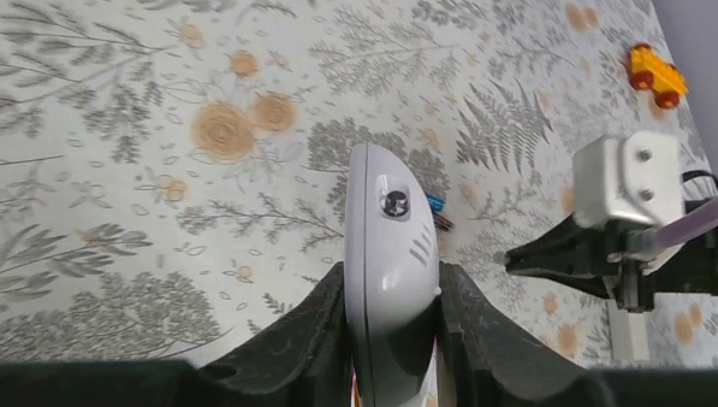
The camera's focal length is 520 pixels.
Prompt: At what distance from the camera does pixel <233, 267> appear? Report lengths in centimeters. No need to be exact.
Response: 33 cm.

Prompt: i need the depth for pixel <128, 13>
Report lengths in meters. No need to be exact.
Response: 0.34 m.

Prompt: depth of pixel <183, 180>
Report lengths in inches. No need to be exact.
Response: 13 in.

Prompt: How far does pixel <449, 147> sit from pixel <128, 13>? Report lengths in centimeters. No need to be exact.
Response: 26 cm.

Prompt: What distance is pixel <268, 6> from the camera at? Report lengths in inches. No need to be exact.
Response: 16 in.

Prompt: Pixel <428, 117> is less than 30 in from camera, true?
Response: Yes.

